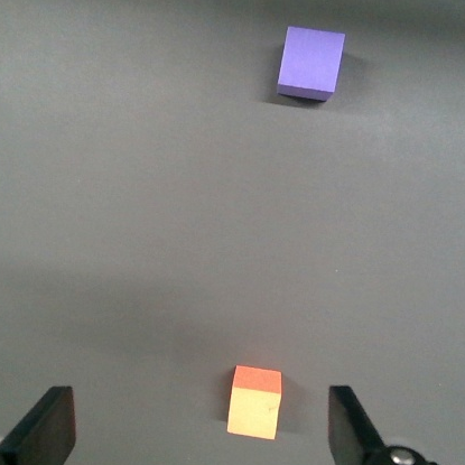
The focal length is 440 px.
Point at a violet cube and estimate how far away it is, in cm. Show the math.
Location: (312, 50)
Endpoints: (283, 59), (339, 69)
Size in pixels = sqrt((339 - 283)^2 + (69 - 59)^2) = 57 px
Actual size: about 6.0 cm
Depth = focal length * actual size / size in pixels = 440 * 6.0 / 57 = 46.3 cm
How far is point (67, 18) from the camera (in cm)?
53.3
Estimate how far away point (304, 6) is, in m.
0.500
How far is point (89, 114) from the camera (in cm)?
54.8
